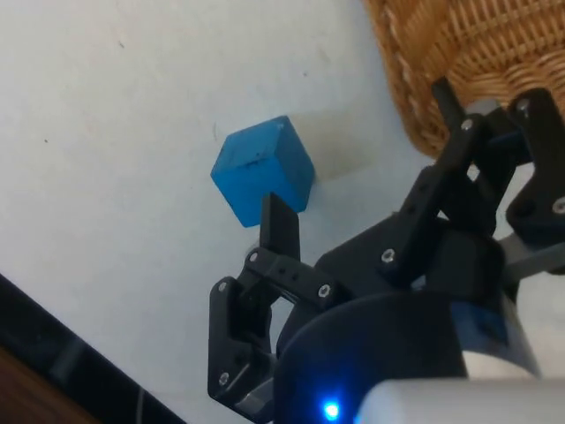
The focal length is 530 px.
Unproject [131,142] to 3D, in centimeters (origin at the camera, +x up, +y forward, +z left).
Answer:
(6.0, 40.7, 11.5)

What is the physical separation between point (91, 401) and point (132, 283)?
0.327 metres

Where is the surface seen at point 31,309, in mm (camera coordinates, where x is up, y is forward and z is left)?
(-96, 591, 276)

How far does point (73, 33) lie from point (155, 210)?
0.493 ft

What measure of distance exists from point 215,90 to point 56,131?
13.6 centimetres

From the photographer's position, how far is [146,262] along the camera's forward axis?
493 mm

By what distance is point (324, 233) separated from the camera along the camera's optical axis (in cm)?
43.5

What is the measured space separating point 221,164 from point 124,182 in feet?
0.384

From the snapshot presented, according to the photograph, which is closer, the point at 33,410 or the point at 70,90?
the point at 70,90

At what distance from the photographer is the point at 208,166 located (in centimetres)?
41.0

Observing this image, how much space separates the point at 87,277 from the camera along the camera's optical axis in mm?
521

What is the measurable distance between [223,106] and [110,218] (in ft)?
0.522

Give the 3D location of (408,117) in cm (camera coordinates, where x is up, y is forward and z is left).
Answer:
(5.6, 28.7, -6.6)

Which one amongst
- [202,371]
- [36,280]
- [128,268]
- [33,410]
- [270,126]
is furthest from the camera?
[33,410]

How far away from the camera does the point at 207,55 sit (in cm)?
35.1

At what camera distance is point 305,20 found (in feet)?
1.072

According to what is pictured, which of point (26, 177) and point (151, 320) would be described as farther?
point (151, 320)

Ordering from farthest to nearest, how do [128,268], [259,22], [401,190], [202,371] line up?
1. [202,371]
2. [128,268]
3. [401,190]
4. [259,22]

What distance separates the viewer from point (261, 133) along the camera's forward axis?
36.3 cm

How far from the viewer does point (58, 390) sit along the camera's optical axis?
747mm

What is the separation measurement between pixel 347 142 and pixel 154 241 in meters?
0.199

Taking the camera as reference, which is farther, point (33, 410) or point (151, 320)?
point (33, 410)

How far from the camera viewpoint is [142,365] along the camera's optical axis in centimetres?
60.5
